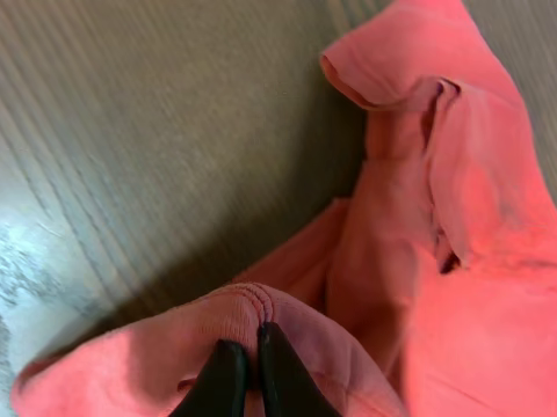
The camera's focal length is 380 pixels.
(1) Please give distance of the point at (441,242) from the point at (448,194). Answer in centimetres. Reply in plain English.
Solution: Estimated: 2.7 centimetres.
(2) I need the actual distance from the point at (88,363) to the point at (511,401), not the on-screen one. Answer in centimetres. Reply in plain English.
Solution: About 27.7 centimetres apart.
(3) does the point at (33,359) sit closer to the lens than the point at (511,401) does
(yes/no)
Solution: yes
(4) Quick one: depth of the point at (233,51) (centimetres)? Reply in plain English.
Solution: Around 20.1 centimetres.
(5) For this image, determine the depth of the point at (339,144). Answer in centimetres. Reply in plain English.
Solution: Somewhere near 22.2 centimetres.
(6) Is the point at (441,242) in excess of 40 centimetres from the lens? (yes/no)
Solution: no
